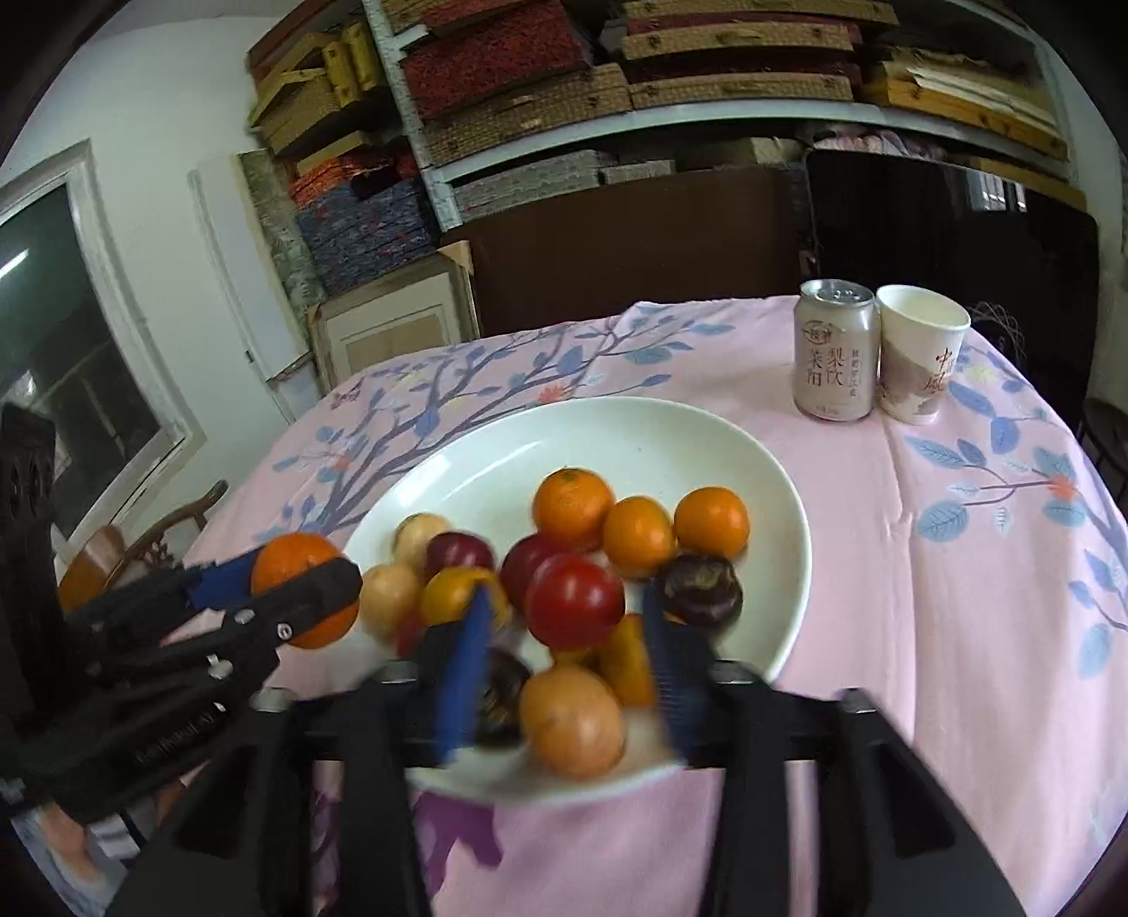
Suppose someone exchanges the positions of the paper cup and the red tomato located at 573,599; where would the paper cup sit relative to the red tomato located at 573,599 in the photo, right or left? left
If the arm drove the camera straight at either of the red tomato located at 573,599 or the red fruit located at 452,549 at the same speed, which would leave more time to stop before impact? the red fruit
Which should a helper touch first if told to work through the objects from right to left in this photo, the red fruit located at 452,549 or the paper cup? the paper cup
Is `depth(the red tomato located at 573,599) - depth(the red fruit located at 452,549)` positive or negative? negative
